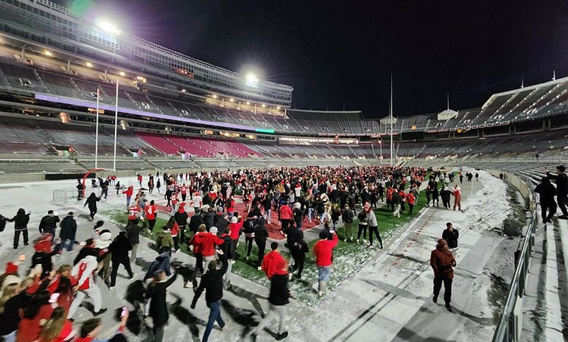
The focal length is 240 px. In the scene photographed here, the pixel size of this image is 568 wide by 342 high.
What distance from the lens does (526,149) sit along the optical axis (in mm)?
46406

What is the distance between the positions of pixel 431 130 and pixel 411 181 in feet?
215

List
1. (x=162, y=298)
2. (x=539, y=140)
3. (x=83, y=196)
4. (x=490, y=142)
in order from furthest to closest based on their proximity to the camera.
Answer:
(x=490, y=142) > (x=539, y=140) > (x=83, y=196) > (x=162, y=298)

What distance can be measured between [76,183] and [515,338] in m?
32.1

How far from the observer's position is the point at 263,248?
24.3 feet

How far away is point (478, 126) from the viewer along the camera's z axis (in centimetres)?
6194

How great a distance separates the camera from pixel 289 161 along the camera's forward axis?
61969 mm

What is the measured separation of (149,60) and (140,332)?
65.1 metres

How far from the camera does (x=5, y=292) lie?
3574 mm

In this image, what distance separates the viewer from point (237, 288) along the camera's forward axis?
6.32 metres

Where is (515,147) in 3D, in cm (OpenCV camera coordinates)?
(4847, -495, 5000)

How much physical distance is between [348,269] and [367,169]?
29.1 metres

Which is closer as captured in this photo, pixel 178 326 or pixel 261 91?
pixel 178 326

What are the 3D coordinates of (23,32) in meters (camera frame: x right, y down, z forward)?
(-42.64, -22.72, 39.19)

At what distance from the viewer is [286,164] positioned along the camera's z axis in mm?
59219

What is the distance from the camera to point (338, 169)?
118ft

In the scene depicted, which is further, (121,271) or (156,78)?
(156,78)

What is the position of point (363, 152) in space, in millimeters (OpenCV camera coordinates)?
(26029, -6117, 78812)

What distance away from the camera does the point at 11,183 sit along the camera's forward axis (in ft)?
76.9

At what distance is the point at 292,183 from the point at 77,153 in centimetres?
3364

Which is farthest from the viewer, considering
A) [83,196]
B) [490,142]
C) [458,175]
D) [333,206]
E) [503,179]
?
[490,142]

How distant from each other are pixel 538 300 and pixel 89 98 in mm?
57623

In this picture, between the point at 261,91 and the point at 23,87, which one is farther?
the point at 261,91
